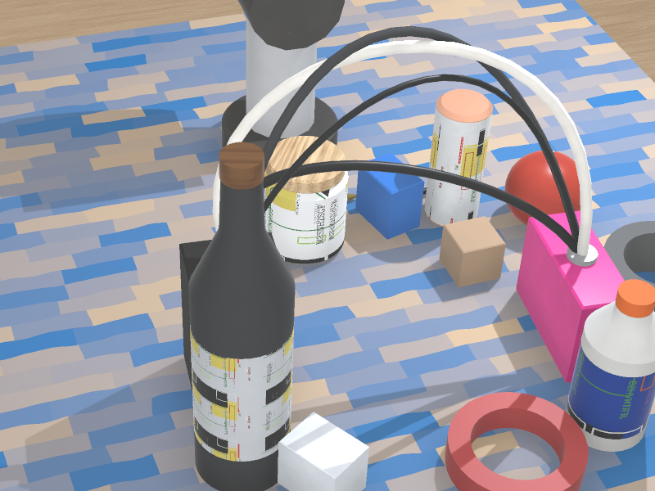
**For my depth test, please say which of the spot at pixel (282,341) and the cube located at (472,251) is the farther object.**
cube located at (472,251)

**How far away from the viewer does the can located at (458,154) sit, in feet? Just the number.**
4.0

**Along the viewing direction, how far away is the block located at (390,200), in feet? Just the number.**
4.1

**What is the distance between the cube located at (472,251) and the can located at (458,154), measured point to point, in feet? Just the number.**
0.3

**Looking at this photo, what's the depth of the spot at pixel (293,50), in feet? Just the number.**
4.2

